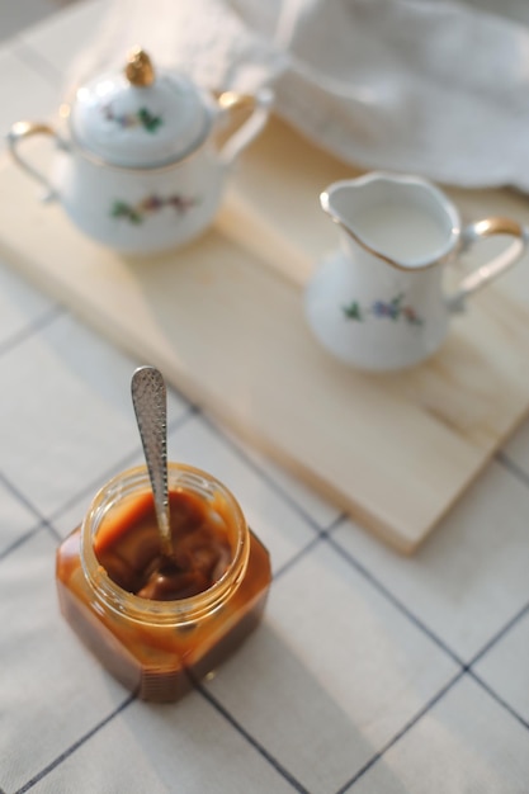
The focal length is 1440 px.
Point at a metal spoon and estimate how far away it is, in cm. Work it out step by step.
Position in the image: (154, 443)
Endpoints: (146, 367), (169, 557)
Size in pixels = √((169 − 146)² + (557 − 367)²) = 191 px
True size ≈ 7.8 cm
Distance from the camera = focal length × true size / size in pixels = 1440 × 7.8 / 191 = 58.8 cm
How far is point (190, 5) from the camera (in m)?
0.84
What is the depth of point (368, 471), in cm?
73.2
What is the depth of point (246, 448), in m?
0.75
